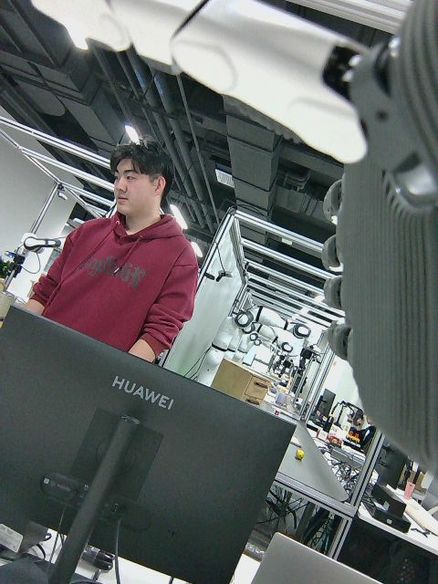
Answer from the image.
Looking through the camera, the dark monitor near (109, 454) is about 24.9 in away.
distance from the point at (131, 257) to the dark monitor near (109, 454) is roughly 35.4 in
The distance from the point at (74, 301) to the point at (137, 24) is 53.1 in.
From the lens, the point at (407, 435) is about 3.8 in away.
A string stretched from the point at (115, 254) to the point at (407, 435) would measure 55.8 in.
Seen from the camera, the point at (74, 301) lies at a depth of 54.6 in.
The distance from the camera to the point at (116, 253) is 57.0 in.
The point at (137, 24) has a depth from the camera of 4.9 in.
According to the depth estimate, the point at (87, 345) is 28.2 in from the camera.
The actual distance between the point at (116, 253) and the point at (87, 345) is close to 30.5 in.
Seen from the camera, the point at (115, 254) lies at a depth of 56.9 in.
